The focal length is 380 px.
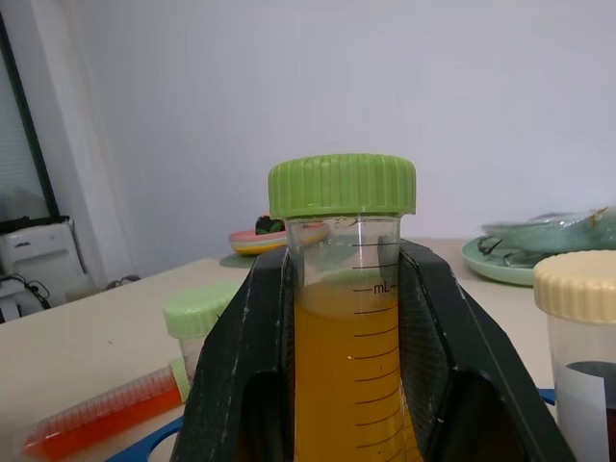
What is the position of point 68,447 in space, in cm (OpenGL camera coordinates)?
(-15.9, -14.7, -25.2)

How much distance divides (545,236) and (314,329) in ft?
1.337

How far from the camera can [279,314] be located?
67 millimetres

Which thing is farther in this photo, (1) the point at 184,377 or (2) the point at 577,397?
(1) the point at 184,377

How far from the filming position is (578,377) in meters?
0.114

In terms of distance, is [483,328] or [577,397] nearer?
[483,328]

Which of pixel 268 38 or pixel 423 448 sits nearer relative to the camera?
pixel 423 448

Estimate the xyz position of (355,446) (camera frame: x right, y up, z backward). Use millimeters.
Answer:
(11, -48, -83)

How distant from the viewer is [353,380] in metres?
0.082

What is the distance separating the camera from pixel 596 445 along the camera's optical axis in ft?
0.369

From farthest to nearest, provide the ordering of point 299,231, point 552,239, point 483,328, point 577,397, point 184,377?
point 552,239 → point 184,377 → point 577,397 → point 299,231 → point 483,328

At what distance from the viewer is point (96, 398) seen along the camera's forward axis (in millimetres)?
275

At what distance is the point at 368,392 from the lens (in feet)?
0.272

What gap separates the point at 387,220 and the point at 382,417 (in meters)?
0.044

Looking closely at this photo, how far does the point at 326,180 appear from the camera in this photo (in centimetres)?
7.7

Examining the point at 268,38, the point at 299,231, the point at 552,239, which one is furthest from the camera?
the point at 268,38

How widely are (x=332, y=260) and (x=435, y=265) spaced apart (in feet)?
0.071

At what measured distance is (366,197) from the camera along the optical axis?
77 millimetres

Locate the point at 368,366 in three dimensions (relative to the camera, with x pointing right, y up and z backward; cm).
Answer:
(1.4, -3.0, -8.2)

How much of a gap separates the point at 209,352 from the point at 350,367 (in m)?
0.034

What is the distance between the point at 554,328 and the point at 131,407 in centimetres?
27.4

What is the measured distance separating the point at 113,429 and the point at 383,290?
0.271 m

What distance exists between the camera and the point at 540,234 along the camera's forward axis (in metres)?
0.406
